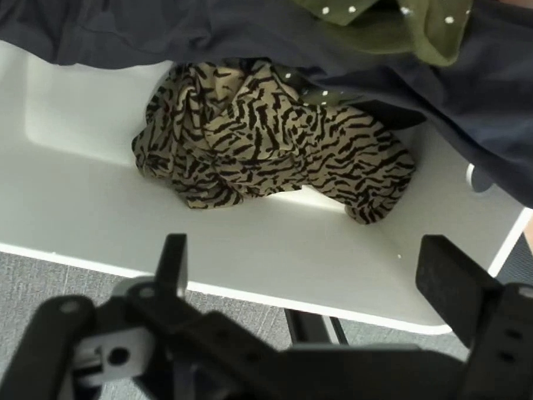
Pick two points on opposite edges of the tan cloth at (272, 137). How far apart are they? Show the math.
Real span ≈ 22.7 cm
Opposite edges: (144, 126), (408, 150)
Span in the image = √((408 − 144)² + (150 − 126)²) = 265 px
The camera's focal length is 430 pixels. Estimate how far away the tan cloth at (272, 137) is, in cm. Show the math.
Distance = focal length × real span ÷ span in the image = 430 × 22.7 ÷ 265 = 36.8 cm
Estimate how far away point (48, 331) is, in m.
0.10
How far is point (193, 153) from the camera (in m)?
0.35
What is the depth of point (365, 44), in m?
0.24
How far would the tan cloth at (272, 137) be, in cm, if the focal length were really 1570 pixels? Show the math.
Distance = focal length × real span ÷ span in the image = 1570 × 22.7 ÷ 265 = 134.5 cm
